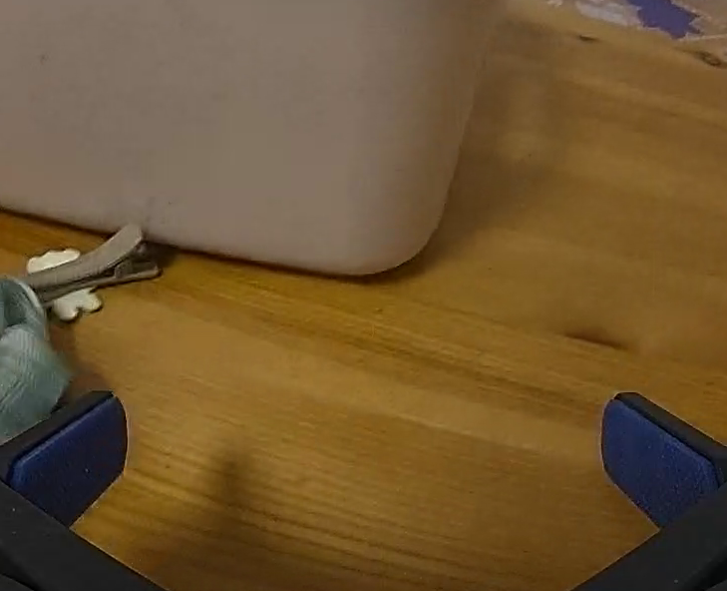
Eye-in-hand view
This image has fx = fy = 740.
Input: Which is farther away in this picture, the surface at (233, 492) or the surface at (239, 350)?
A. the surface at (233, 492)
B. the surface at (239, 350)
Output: B.
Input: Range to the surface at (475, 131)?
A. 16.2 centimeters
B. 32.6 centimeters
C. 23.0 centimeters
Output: B.
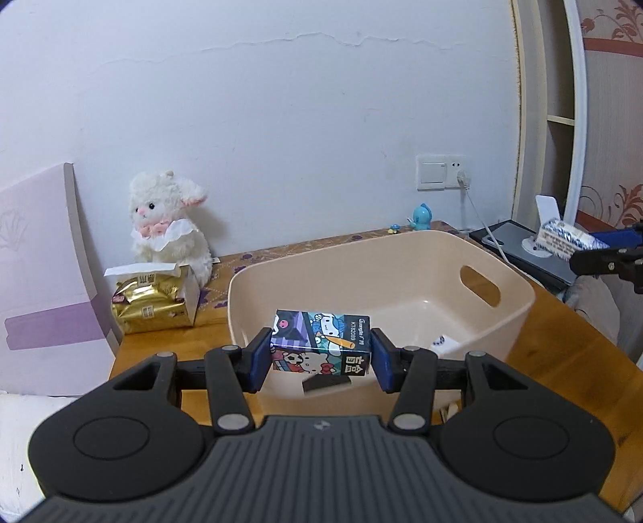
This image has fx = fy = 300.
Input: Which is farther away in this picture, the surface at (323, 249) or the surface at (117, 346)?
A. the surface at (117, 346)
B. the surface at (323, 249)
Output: A.
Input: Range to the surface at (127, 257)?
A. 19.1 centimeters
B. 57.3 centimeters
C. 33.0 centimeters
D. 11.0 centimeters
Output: B.
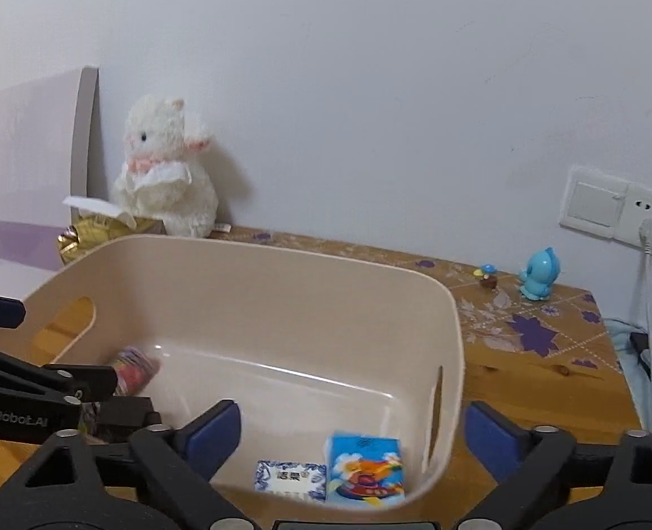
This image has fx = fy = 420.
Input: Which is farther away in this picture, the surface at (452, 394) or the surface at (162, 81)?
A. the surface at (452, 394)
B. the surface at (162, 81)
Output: B.
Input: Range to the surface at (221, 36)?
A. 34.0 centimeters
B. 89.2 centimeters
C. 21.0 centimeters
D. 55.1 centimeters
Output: D.
